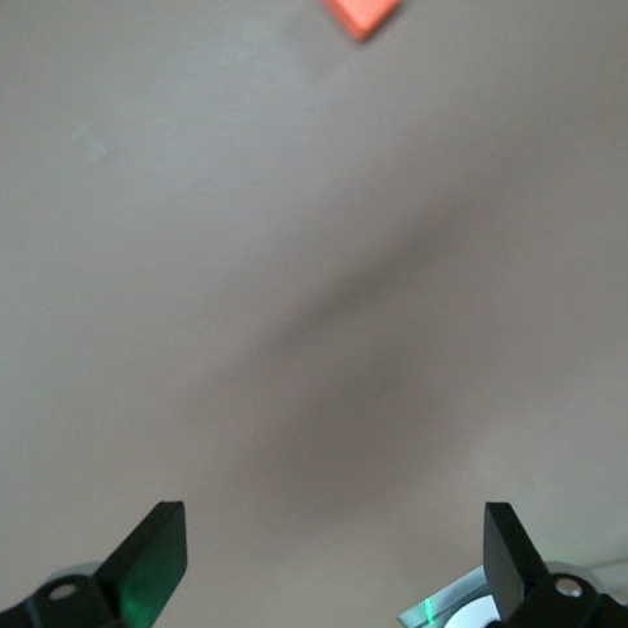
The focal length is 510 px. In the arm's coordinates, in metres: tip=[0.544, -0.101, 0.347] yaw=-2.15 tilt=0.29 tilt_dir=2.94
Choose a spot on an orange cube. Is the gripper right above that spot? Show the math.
Orange cube: pixel (360, 26)
Going straight down, the gripper lands at: (318, 260)
Error right in the image ≈ 0.042 m
Error up in the image ≈ 0.193 m
Image right, in the arm's axes = (cos(yaw), sin(yaw)) = (cos(-2.15), sin(-2.15)) = (-0.547, -0.837)
Image up, in the arm's axes = (-sin(yaw), cos(yaw)) = (0.837, -0.547)
Move = error right · image right + error up · image up = 0.042 · (-0.547, -0.837) + 0.193 · (0.837, -0.547) = (0.139, -0.141) m
Goal = tip + move = (0.544, -0.101) + (0.139, -0.141) = (0.683, -0.242) m
Length of the move = √(0.139² + (-0.141)²) = 0.198 m
Lined up (within 0.02 m)? 0.198 ≥ 0.02, so no
